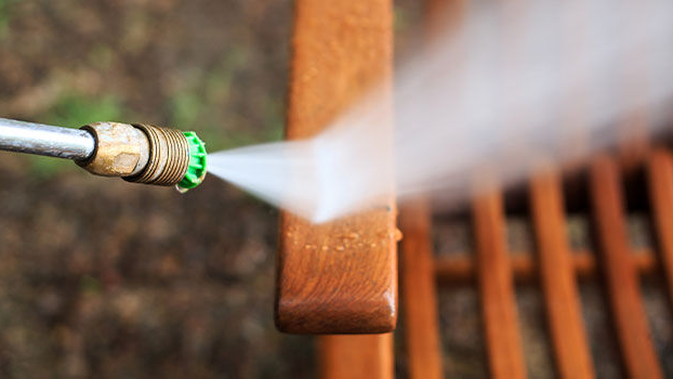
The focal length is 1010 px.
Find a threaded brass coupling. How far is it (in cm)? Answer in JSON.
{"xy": [146, 154], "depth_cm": 42.9}
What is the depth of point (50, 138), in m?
0.410
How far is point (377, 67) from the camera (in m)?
0.505
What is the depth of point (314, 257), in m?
0.461
